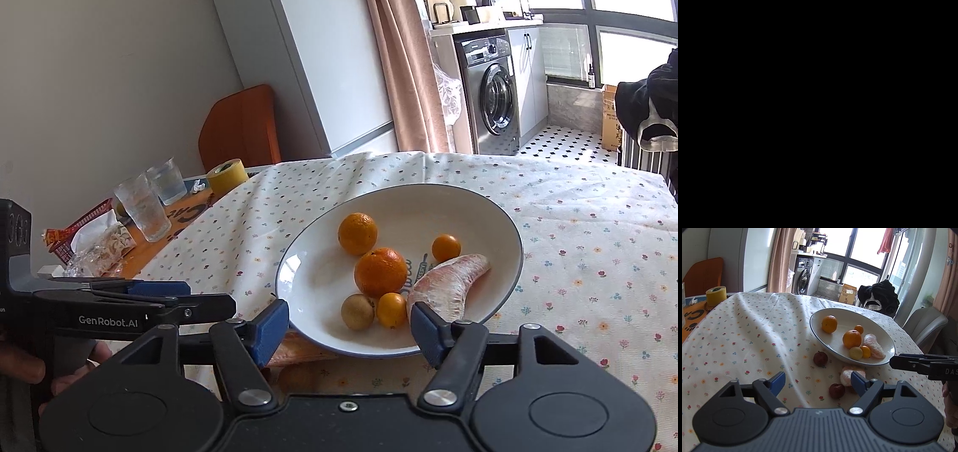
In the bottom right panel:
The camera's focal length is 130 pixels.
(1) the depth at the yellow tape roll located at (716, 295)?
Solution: about 30.0 centimeters
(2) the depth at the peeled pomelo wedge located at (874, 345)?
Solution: about 26.2 centimeters
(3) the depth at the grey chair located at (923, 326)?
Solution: about 87.3 centimeters
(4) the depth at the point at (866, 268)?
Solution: about 223.5 centimeters
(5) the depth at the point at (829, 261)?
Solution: about 238.8 centimeters
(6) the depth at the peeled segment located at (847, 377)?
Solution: about 19.0 centimeters
